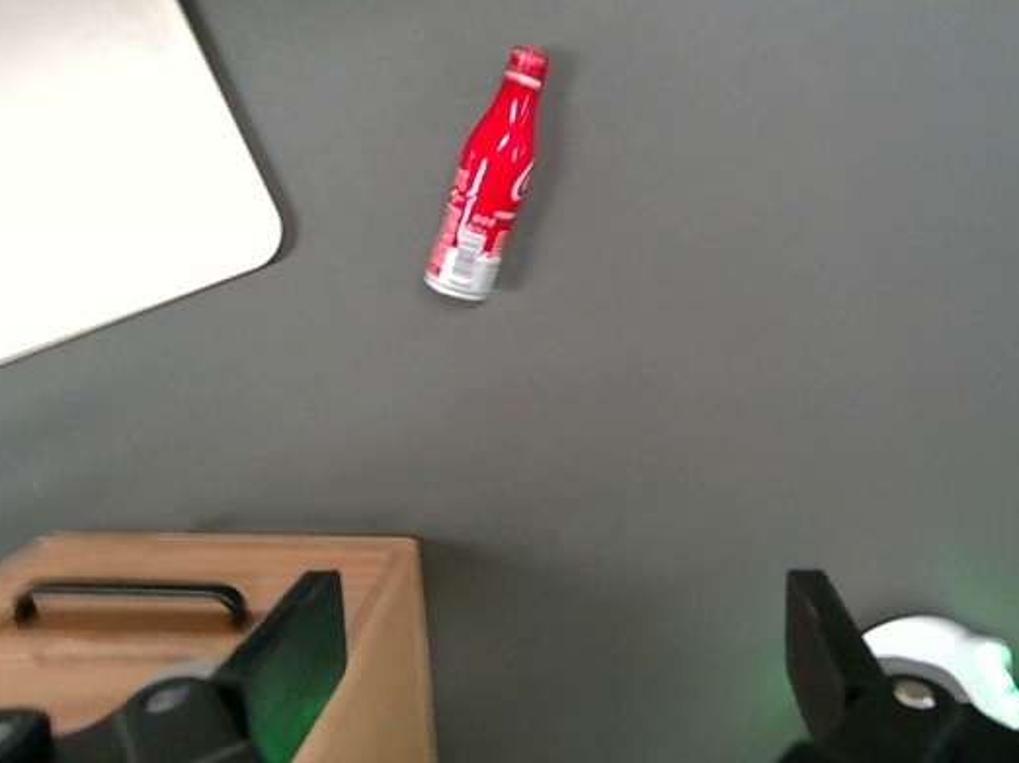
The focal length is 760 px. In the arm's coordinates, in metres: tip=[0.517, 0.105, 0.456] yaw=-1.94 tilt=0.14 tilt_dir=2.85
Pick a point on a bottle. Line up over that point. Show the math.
Bottle: pixel (498, 159)
Where the gripper would land: (588, 240)
Offset right in the image ≈ -0.062 m
Offset up in the image ≈ 0.067 m
Image right, in the arm's axes = (cos(yaw), sin(yaw)) = (cos(-1.94), sin(-1.94)) = (-0.361, -0.933)
Image up, in the arm's axes = (-sin(yaw), cos(yaw)) = (0.933, -0.361)
Move = offset right × image right + offset up × image up = -0.062 × (-0.361, -0.933) + 0.067 × (0.933, -0.361) = (0.085, 0.034) m
Goal = tip + move = (0.517, 0.105) + (0.085, 0.034) = (0.602, 0.139) m
Distance to move = √(0.085² + 0.034²) = 0.092 m
Already lined up (within 0.02 m)? 0.092 ≥ 0.02, so no
